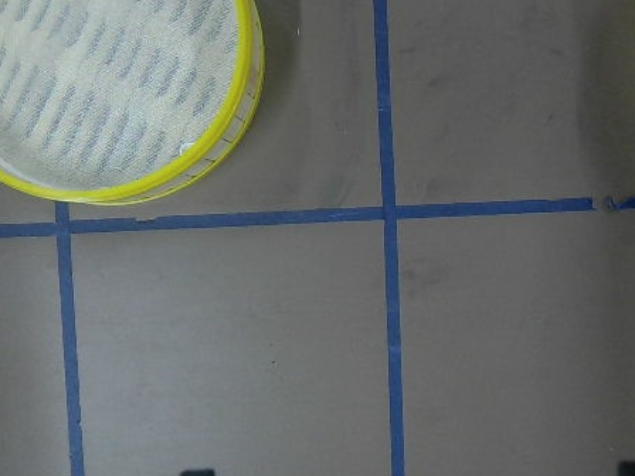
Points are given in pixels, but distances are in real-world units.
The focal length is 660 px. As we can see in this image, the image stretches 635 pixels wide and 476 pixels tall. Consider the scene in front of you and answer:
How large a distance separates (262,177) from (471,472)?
0.903 feet

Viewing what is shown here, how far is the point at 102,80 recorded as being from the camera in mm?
466

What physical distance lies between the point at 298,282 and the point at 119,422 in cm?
17.3

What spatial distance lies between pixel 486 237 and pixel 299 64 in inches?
7.46

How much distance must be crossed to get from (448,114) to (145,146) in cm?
21.9

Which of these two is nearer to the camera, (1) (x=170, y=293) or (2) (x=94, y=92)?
(2) (x=94, y=92)

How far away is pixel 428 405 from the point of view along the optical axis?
495 millimetres

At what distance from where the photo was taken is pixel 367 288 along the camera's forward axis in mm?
492

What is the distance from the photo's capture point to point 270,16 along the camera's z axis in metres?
0.482

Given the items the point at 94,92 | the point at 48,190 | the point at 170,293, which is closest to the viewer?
the point at 48,190

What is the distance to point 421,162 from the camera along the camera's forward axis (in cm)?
48.4

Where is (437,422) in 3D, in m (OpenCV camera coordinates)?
(0.091, 0.141, 0.496)

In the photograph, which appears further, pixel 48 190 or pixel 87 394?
pixel 87 394

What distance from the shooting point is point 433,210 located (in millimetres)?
485

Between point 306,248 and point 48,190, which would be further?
point 306,248

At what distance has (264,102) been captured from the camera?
487mm

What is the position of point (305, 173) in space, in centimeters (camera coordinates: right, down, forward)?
(-0.9, -4.8, 48.9)

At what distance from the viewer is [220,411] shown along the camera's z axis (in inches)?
19.90

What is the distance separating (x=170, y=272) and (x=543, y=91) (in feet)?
1.014

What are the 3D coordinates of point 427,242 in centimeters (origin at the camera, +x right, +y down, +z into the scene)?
(8.2, 0.4, 48.7)

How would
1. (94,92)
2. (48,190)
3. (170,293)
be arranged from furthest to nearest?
(170,293)
(94,92)
(48,190)

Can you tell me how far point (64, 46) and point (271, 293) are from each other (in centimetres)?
22.6

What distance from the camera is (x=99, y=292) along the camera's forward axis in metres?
0.504
